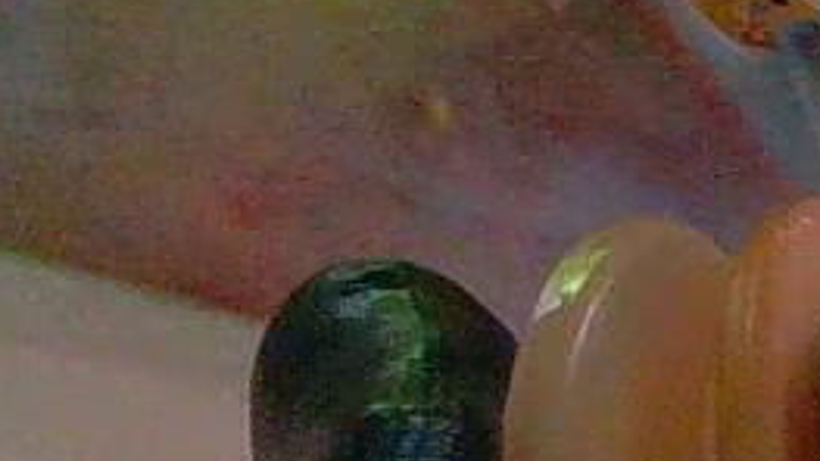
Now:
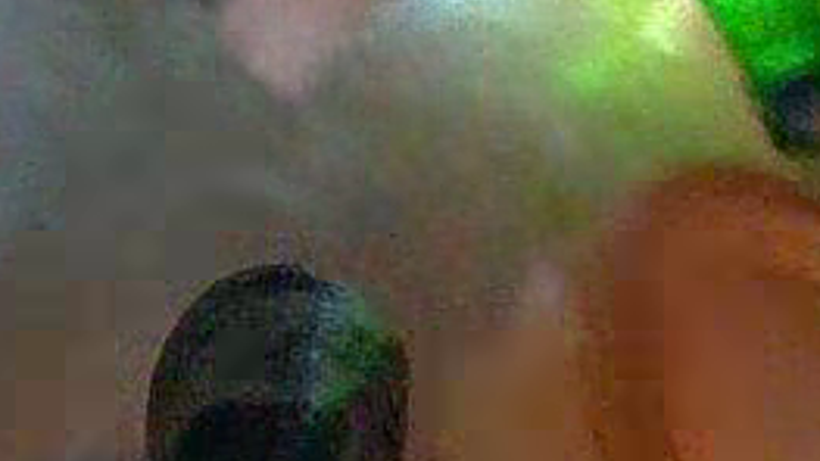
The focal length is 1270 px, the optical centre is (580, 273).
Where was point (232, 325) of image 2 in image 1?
on the gripper
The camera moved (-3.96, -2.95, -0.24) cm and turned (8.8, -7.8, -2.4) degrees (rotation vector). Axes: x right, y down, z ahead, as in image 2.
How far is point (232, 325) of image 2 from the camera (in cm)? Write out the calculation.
Same point in image 1: it moves with the camera, so can't triangulate
Estimated depth ≈ 8.9 cm
